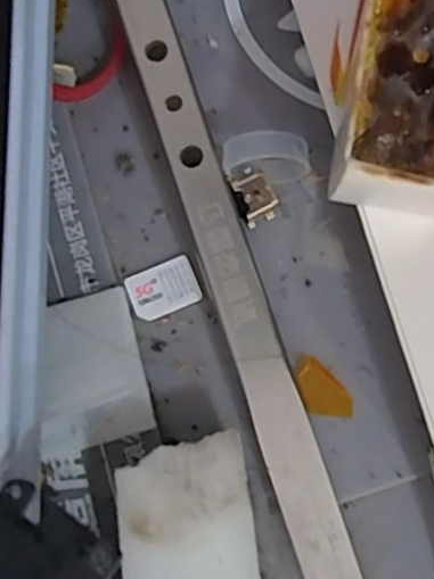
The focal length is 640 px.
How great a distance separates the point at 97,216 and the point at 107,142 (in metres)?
0.015

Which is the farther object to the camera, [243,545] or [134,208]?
[134,208]

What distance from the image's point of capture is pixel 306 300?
0.378 feet

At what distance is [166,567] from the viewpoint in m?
0.095

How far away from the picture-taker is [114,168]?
0.405 feet

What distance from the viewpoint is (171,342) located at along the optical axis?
0.383ft

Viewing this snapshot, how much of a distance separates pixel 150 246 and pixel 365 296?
0.041 m

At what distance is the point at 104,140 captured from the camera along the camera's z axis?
12.5 cm

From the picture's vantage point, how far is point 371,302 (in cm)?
11.4

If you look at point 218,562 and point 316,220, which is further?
point 316,220

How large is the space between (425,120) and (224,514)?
2.73 inches

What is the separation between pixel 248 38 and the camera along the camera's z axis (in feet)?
0.413

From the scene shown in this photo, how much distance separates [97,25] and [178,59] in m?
0.027

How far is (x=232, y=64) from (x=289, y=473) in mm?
78

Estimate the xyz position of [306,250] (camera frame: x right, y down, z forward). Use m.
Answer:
(0.017, -0.007, 0.117)

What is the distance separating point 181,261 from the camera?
11.9 centimetres

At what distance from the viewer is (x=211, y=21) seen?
0.127 m

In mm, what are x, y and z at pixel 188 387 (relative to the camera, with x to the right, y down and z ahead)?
(-5, 18, 115)

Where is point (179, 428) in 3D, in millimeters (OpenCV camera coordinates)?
(-7, 25, 114)

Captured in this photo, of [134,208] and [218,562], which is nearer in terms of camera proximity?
[218,562]
